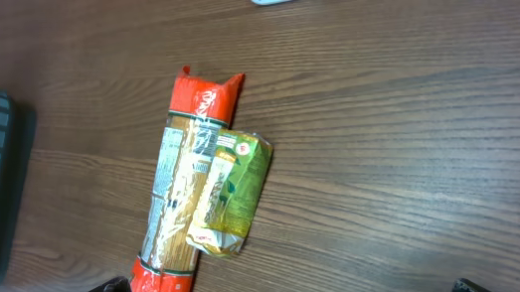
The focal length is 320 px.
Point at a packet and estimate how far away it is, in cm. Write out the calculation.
Pixel: (228, 203)
Endpoints: (211, 253), (249, 134)
Apparent size = √((249 - 211)² + (253 - 134)²) = 125 px
True size ≈ 13.1 cm
Depth = focal length · true size / apparent size = 320 · 13.1 / 125 = 33.5 cm
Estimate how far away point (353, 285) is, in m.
0.313
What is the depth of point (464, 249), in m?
0.278
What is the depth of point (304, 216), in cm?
34.4
